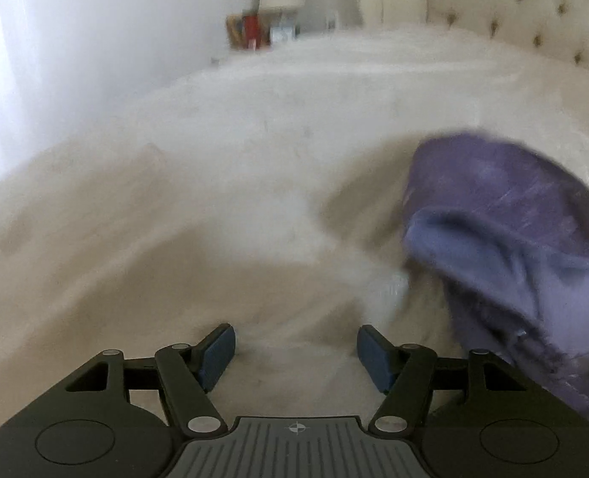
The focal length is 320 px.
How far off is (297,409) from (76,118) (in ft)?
3.732

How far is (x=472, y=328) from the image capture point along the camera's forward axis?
0.125 m

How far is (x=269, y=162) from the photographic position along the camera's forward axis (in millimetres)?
242

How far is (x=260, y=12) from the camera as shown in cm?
106.5

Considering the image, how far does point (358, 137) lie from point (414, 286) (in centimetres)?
16.7

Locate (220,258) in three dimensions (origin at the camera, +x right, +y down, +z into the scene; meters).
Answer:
(-0.041, 0.010, 0.171)

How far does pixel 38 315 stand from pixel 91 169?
167mm

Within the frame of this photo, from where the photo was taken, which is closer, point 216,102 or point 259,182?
point 259,182

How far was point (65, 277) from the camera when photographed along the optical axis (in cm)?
16.0

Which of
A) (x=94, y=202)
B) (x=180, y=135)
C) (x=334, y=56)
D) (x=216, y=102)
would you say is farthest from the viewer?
(x=334, y=56)

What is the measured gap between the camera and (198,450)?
0.163 feet

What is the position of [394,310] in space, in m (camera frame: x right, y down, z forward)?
(0.049, 0.034, 0.145)

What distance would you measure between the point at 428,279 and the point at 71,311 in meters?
0.199

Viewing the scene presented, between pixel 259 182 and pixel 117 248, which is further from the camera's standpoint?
pixel 259 182

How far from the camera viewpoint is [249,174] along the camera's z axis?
0.229 metres

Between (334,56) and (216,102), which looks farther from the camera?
(334,56)

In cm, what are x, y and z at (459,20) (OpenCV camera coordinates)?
(54.1, -74.9, 76.2)

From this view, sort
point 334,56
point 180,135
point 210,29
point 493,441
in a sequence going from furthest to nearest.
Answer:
point 210,29
point 334,56
point 180,135
point 493,441

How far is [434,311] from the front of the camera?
0.142 m

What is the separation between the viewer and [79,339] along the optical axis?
132 millimetres

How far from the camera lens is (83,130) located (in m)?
0.346

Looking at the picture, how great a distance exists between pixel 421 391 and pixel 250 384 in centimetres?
7.7

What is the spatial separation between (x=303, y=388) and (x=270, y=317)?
3.8 cm
